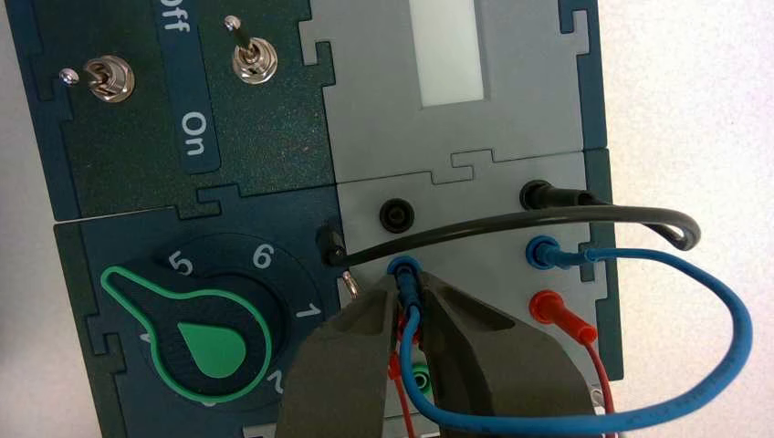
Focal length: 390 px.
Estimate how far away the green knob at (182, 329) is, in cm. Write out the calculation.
True size: about 3.4 cm
Endpoints: (169, 386), (191, 292)
Size in the image = sqrt((191 - 169)^2 + (386 - 292)^2) = 97 px
Distance = focal length * true size / size in the image = 390 * 3.4 / 97 = 13.7 cm
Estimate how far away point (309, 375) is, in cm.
7.1
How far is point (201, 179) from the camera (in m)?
0.148
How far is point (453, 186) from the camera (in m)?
0.152
